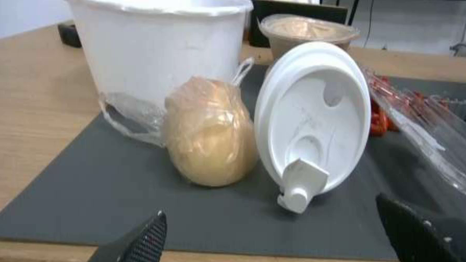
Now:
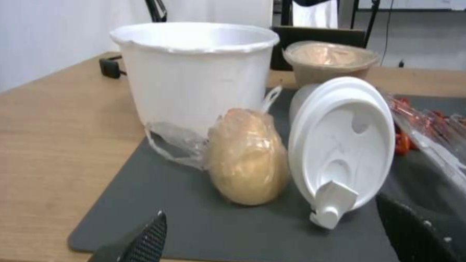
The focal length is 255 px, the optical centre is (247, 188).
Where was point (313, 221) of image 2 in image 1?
[281, 204]
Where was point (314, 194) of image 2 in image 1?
[281, 174]
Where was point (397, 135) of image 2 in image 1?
[375, 114]
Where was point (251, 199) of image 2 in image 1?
[213, 179]
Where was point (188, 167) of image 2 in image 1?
[148, 144]
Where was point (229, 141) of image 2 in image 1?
[186, 112]
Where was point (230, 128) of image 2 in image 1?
[188, 97]
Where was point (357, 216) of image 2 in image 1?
[329, 200]
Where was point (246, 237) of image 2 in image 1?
[204, 222]
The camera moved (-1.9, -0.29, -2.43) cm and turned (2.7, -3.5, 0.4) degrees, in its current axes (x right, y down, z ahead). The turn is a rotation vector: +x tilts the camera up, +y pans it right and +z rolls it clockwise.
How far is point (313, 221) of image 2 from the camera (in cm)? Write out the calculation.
In image 1: (281, 204)
Lens distortion: small, but non-square pixels can throw off triangulation
Estimated depth ~ 21.9 cm
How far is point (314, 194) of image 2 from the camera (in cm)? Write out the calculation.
In image 1: (281, 174)
Lens distortion: small
Without the rotation = (281, 174) rotated by (-2.7, 3.5, -0.4) degrees = (297, 186)
Disparity in x = 297 - 314 = -17 px
Pixels from centre = 297 - 247 = 50 px
Depth = (focal length * move right - pixels from centre * move ahead) / disparity = (255 * (-1.9) - 50 * (-2.43)) / (-17) = (-484.5 - (-121.5)) / (-17) = -363 / (-17) = 21.4 cm
